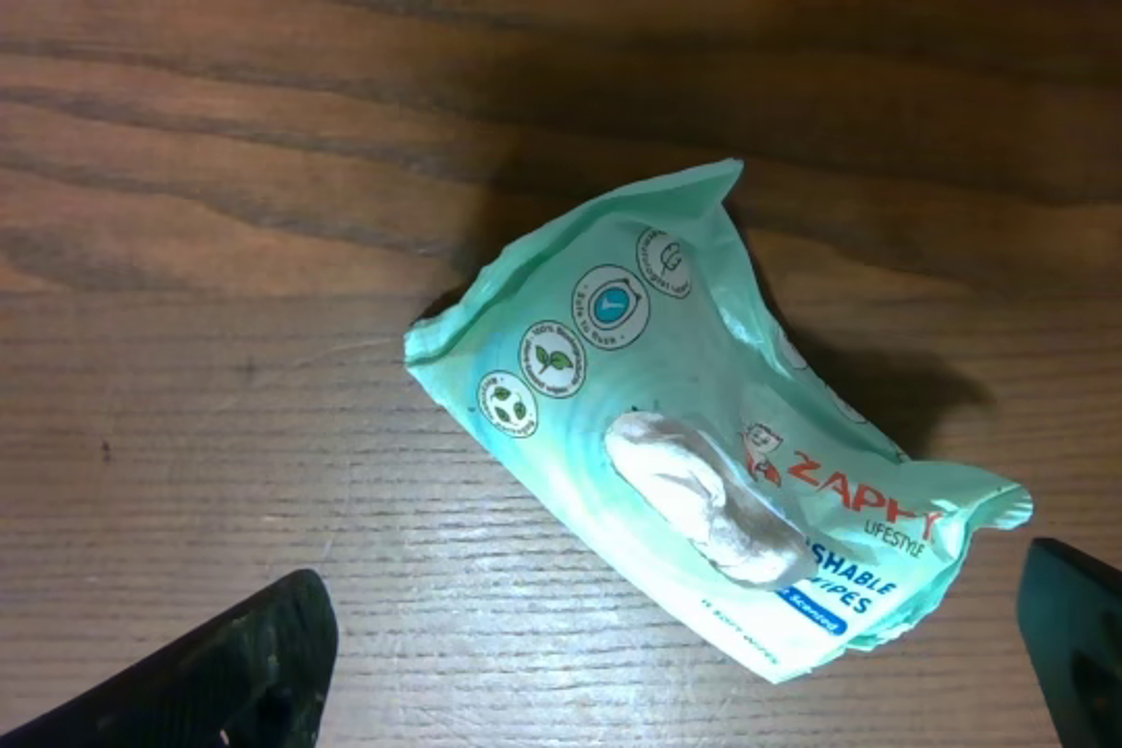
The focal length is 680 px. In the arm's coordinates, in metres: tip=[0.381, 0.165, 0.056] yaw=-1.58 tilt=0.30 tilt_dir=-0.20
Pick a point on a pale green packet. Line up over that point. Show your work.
Pale green packet: pixel (611, 321)
Spot straight below the gripper: (649, 536)
Offset right in the image ≈ -0.006 m
Offset up in the image ≈ 0.040 m
Image right, in the arm's axes = (cos(yaw), sin(yaw)) = (cos(-1.58), sin(-1.58)) = (-0.009, -1.000)
Image up, in the arm's axes = (-sin(yaw), cos(yaw)) = (1.000, -0.009)
Move = offset right × image right + offset up × image up = -0.006 × (-0.009, -1.000) + 0.040 × (1.000, -0.009) = (0.040, 0.006) m
Goal = tip + move = (0.381, 0.165) + (0.040, 0.006) = (0.421, 0.171) m
Length of the move = √(0.040² + 0.006²) = 0.040 m
Lined up to begin with (within 0.02 m)? 0.040 ≥ 0.02, so no
